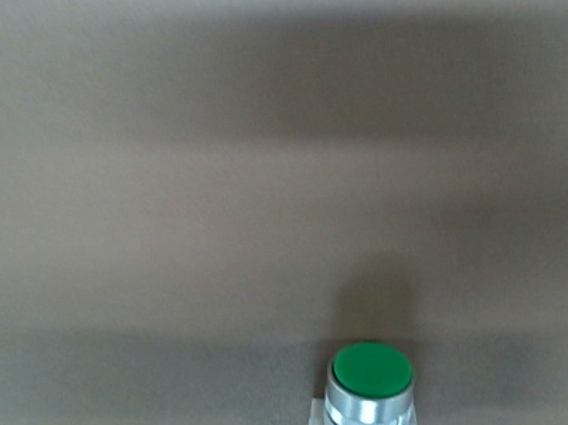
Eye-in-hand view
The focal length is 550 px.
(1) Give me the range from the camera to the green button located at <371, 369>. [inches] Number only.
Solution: 6.6
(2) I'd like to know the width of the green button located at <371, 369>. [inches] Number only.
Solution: 0.9
